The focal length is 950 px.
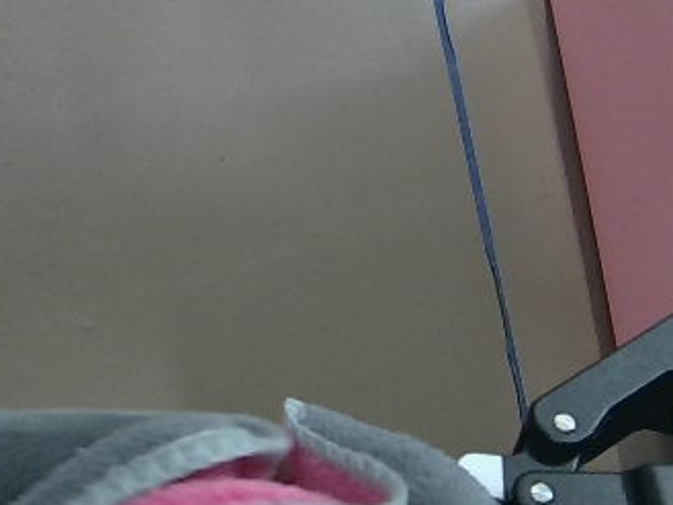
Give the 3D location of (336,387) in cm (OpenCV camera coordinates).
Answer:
(0.0, 6.8, 47.9)

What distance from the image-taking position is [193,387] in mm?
413

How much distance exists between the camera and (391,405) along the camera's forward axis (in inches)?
20.01

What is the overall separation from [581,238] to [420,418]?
0.213 m

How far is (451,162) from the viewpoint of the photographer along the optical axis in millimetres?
569

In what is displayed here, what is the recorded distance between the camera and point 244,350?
437mm

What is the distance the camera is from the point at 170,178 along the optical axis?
16.40 inches

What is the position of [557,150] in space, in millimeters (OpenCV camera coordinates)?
(147, -68, 657)

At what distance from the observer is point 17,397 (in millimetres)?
351

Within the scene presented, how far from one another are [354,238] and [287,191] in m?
0.052

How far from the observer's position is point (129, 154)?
0.401m

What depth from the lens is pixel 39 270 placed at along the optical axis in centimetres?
36.4

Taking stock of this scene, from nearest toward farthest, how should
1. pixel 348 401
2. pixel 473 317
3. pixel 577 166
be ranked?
pixel 348 401
pixel 473 317
pixel 577 166

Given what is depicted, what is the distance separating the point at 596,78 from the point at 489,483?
1.636 ft

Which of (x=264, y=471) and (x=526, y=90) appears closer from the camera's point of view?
(x=264, y=471)

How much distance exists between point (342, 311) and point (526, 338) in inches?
6.53

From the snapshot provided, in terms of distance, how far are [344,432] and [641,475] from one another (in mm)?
62

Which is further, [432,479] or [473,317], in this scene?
[473,317]

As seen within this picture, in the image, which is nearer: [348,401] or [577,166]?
[348,401]

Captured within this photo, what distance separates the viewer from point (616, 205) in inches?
25.90

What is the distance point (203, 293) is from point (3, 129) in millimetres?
116

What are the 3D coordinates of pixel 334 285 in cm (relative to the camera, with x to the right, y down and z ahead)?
(-0.1, 1.7, 48.6)

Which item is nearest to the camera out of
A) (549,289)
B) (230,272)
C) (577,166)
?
(230,272)
